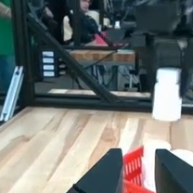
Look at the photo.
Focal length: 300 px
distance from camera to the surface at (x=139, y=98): 81 cm
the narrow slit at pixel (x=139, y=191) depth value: 34 cm
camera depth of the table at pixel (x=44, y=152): 55 cm
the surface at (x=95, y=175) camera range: 8 cm
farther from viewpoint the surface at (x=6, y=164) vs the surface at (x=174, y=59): the surface at (x=6, y=164)
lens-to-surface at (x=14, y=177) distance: 47 cm
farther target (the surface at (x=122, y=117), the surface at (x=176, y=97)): the surface at (x=122, y=117)
